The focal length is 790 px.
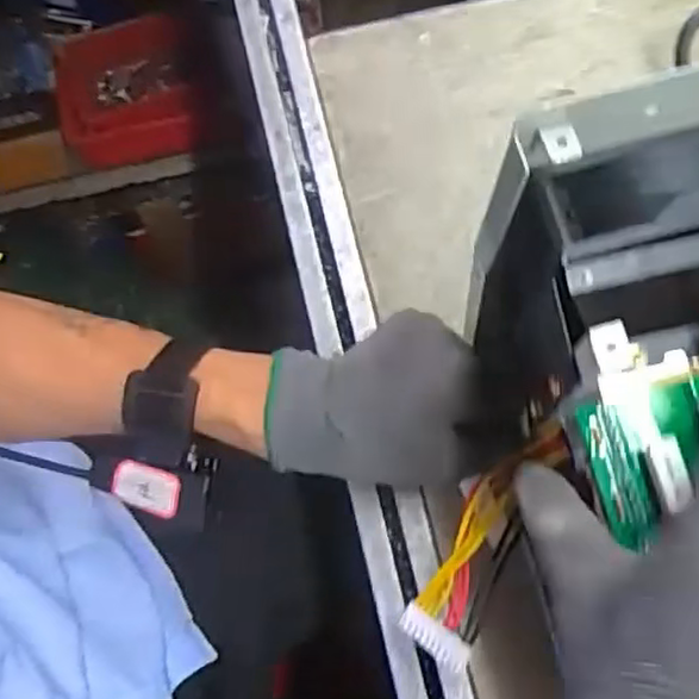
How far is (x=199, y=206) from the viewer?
1.080 m

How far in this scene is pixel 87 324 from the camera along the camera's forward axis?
0.438 m

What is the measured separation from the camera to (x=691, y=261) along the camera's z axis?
0.839 feet

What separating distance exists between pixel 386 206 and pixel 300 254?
64 mm

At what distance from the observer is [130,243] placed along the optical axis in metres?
1.140

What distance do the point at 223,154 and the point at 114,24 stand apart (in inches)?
7.29

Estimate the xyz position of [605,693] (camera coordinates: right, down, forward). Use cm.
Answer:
(6.5, 8.7, 19.1)

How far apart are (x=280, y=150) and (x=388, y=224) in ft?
0.301

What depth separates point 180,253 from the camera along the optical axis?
115.6 centimetres

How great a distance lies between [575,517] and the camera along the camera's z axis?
243mm

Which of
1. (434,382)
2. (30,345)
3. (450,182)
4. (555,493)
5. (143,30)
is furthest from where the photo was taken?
(143,30)

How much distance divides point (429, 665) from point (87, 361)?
24.4cm

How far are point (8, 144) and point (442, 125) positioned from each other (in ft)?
2.302

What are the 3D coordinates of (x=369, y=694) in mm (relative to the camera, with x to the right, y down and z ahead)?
(18, 268, 611)

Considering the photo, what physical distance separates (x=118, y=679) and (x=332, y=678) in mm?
172

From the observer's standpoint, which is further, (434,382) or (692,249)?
(434,382)

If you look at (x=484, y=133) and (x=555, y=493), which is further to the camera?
(x=484, y=133)

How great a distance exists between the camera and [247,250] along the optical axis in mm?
1166

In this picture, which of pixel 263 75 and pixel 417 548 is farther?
pixel 263 75

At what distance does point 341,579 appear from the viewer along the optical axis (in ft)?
2.083

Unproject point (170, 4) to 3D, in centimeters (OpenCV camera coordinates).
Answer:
(-20.1, -39.9, 94.9)

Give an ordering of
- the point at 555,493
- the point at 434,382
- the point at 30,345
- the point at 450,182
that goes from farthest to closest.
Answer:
the point at 450,182
the point at 30,345
the point at 434,382
the point at 555,493

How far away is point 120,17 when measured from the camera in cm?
97.0
